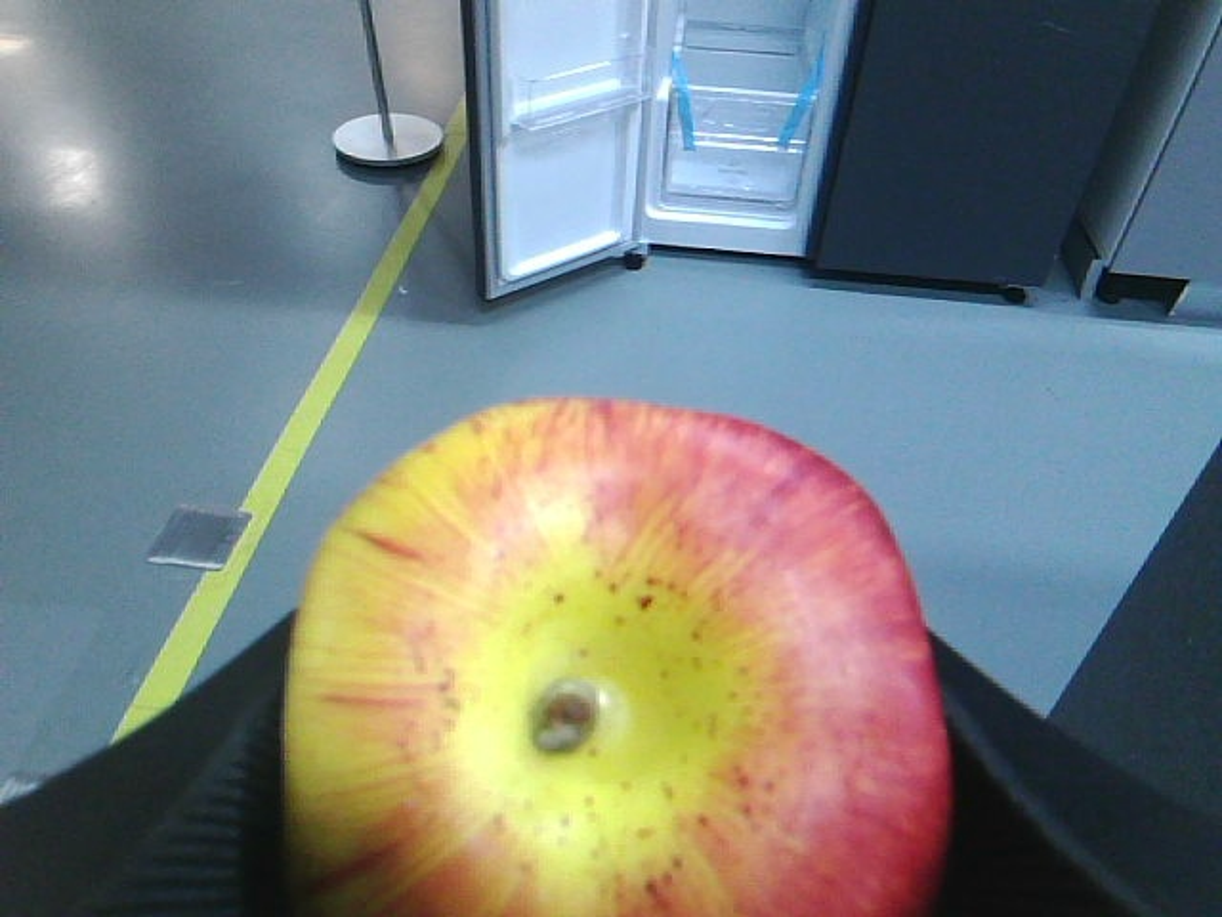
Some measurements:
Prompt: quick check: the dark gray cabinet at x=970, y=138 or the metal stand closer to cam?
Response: dark gray cabinet

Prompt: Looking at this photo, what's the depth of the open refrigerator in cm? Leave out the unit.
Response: 181.8

